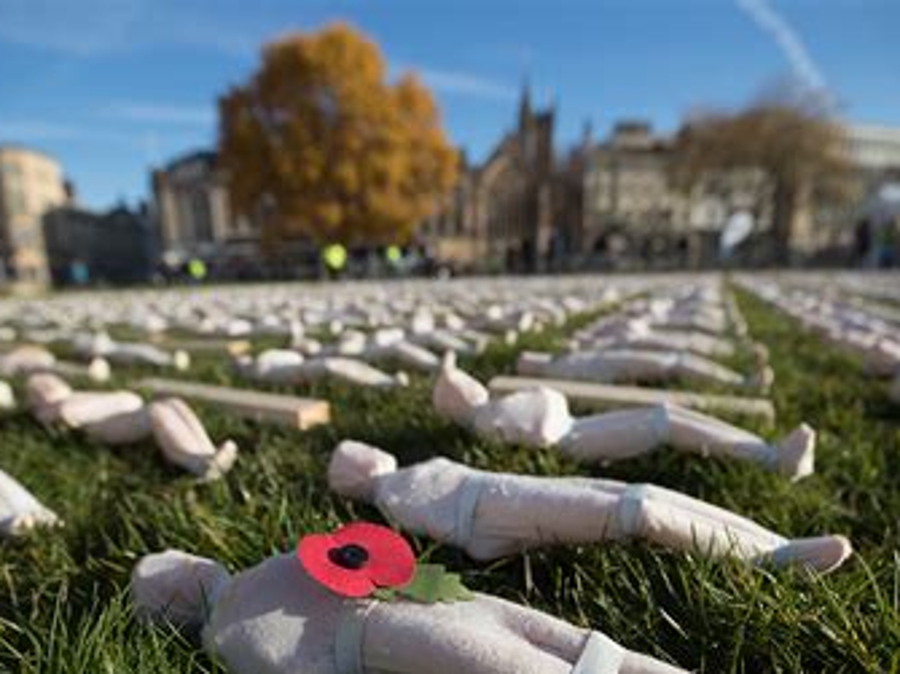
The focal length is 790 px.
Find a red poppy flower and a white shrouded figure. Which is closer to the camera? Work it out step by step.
Red poppy flower: pixel (358, 559), depth ~ 32.5 cm
White shrouded figure: pixel (560, 511), depth ~ 40.2 cm
Comparison: 32.5 < 40.2
Closer to the camera: red poppy flower
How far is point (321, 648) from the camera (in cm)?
32.4
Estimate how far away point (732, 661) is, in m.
0.338
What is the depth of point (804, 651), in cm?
34.1
